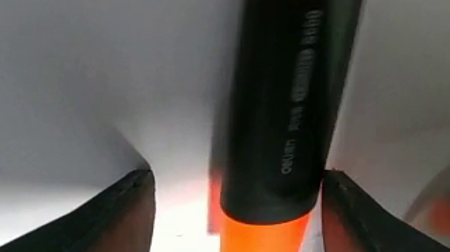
In camera coordinates, the orange cap at (262,249) has a depth of 155 mm.
The off-center distance of the orange cap at (262,249) from the gripper centerline is 8 mm to the right.
